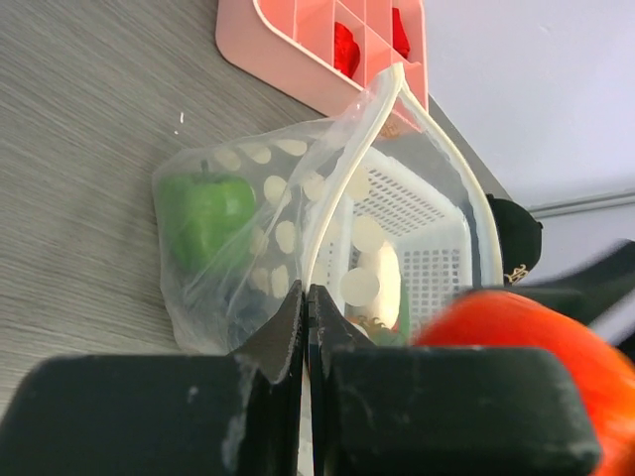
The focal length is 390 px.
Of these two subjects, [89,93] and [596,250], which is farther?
[596,250]

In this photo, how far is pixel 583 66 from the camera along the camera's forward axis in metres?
0.647

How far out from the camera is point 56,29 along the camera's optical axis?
0.993 ft

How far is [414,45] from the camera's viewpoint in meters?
0.583

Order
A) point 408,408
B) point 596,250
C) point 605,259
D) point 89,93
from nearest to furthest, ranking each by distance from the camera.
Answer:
point 408,408 < point 605,259 < point 89,93 < point 596,250

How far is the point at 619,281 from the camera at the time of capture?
18.4 cm

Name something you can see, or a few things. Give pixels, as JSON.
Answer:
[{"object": "clear polka-dotted zip-top bag", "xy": [249, 249]}]

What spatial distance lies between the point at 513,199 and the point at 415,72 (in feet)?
2.018

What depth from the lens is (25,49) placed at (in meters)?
0.287

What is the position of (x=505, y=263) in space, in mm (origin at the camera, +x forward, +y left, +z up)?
(725, -350, -43)

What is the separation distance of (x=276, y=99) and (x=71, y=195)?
25.6cm

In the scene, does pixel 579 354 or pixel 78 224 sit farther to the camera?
pixel 78 224

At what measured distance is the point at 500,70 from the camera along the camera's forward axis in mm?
690

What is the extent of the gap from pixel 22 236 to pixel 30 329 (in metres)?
0.065

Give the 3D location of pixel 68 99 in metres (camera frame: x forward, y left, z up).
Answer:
(0.303, 0.196, 0.111)

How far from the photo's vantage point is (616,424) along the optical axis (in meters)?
0.095

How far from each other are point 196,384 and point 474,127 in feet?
2.966

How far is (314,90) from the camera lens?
457 millimetres
